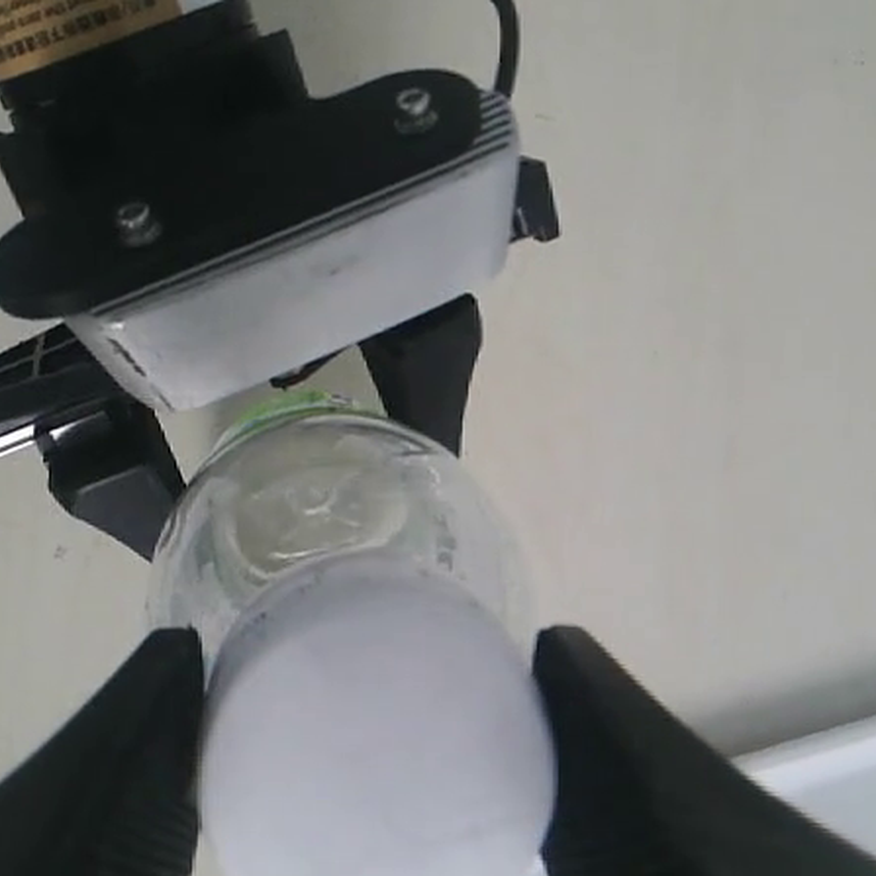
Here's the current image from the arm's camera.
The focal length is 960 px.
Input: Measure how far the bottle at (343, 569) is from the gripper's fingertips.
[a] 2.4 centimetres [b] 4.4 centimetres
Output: a
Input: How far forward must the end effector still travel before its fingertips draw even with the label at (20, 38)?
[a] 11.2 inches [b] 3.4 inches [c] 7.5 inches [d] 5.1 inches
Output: b
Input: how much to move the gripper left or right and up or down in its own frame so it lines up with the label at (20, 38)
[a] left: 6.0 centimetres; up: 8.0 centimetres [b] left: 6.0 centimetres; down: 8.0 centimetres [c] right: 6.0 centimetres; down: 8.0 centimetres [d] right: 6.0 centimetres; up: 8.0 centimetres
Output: a
